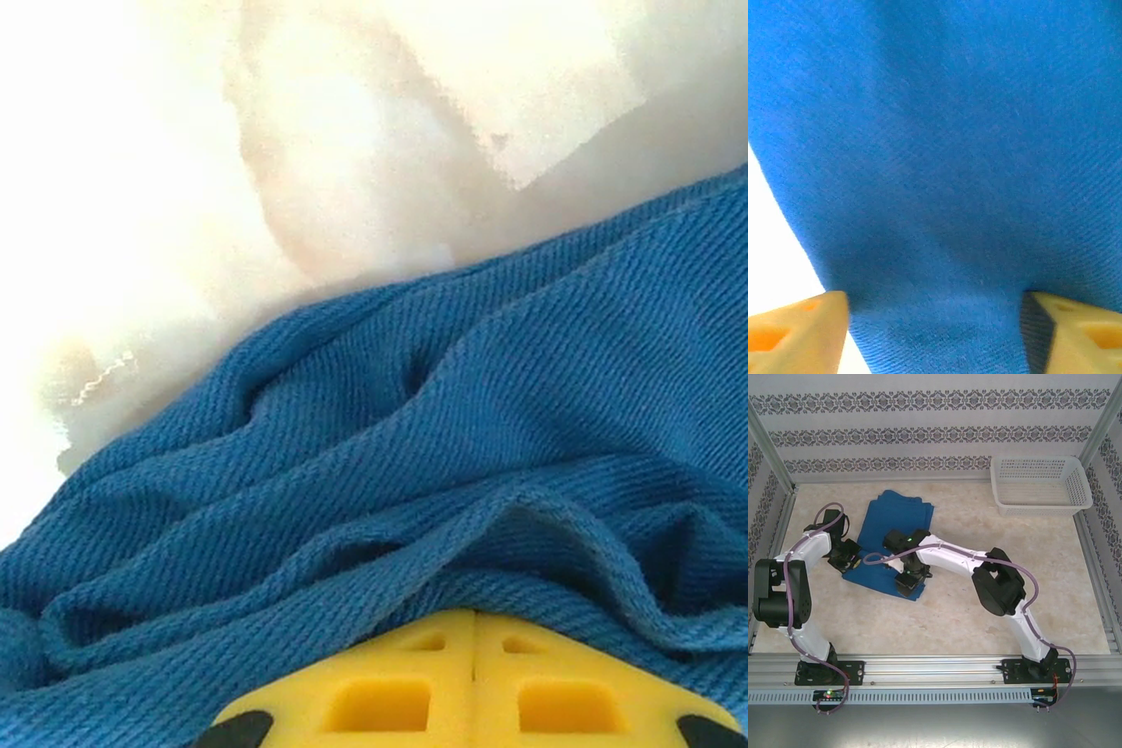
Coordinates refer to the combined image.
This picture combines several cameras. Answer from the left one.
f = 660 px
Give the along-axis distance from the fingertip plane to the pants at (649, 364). 0.9 inches
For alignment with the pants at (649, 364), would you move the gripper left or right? right
